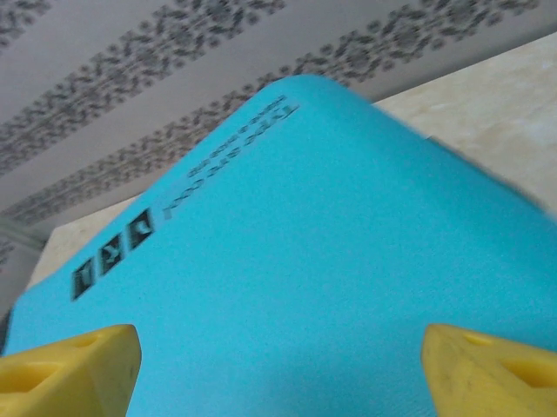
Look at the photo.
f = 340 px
The distance from the camera to point <216, 399> is fourteen centimetres.
The z-distance from the camera to point <332, 69> is forty-four centimetres.
Point <332, 69> lies at a distance from point <500, 36> of about twenty centimetres.
The photo places point <271, 252> at a depth of sixteen centimetres.
